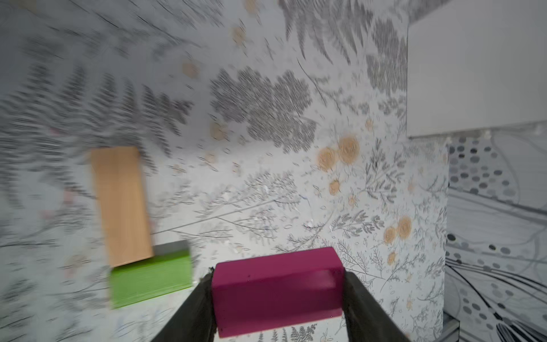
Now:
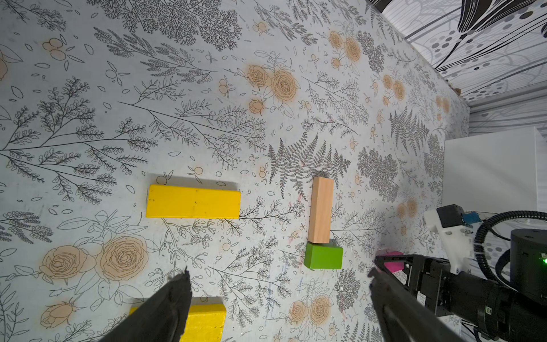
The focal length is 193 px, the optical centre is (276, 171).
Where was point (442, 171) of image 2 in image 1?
[404, 80]
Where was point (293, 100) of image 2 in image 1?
out of view
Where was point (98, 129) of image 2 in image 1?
out of view
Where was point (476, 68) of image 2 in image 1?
out of view
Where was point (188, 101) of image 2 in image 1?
out of view
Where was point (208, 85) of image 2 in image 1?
out of view
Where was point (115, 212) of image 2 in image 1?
out of view
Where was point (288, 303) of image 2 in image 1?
out of view
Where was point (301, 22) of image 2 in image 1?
out of view
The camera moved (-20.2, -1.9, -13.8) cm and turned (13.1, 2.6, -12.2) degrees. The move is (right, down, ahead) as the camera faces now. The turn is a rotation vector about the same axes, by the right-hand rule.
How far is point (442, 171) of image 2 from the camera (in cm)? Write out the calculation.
Same point in image 1: (404, 80)
Lens distortion: small
Without the rotation = (404, 80) rotated by (-13.1, -2.6, 12.2) degrees = (395, 156)
Shift in x = 395 - 442 = -47 px
Pixels from centre = 395 - 276 = 119 px
Depth = (focal length * move right - pixels from centre * move ahead) / shift = (193 * (-20.2) - 119 * (-13.8)) / (-47) = (-3898.6 - (-1642.2)) / (-47) = -2256.4 / (-47) = 48.0 cm
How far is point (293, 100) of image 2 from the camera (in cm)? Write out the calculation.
Same point in image 1: out of view, so can't triangulate
Depth by eye ≈ 27.8 cm
